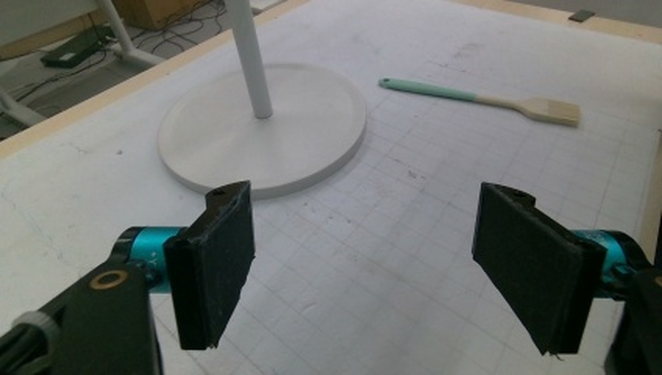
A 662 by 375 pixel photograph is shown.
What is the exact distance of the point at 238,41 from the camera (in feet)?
0.93

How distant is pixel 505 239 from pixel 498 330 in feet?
0.48

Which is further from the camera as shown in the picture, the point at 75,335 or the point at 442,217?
the point at 442,217

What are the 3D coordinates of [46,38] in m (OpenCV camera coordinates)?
(-1.565, -0.814, 1.846)

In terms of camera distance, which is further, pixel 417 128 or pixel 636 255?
pixel 417 128

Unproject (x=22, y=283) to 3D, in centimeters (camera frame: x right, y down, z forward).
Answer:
(-22.1, 6.9, 24.1)

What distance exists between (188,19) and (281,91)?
2.10 meters

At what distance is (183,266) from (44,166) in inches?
14.17

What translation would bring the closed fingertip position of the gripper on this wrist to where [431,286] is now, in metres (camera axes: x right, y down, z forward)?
(0.057, 0.059, 0.110)

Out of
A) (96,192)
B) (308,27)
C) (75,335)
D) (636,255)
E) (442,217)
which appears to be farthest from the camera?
(308,27)

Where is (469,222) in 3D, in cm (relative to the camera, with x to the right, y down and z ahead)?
(10.4, 2.7, 25.6)

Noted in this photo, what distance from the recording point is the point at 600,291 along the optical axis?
7.2cm

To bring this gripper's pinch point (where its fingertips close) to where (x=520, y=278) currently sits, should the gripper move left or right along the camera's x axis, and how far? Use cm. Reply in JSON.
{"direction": "right", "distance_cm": 3.7}

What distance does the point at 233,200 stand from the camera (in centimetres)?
9.0

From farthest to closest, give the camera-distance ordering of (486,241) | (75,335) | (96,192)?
(96,192)
(486,241)
(75,335)

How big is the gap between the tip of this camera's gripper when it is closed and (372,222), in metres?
0.15

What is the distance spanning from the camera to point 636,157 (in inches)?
11.55

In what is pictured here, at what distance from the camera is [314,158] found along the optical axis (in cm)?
29.7

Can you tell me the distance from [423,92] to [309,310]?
0.26 meters

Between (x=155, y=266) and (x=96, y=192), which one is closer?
(x=155, y=266)

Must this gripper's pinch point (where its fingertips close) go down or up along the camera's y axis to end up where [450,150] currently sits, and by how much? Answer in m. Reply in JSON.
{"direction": "up", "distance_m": 0.040}

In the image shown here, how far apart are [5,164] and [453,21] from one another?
1.868ft

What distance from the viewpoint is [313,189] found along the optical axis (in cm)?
28.6

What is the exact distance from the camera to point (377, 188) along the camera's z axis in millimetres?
284

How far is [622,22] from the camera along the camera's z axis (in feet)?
1.53

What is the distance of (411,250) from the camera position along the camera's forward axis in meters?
0.24

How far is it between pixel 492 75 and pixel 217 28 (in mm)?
1948
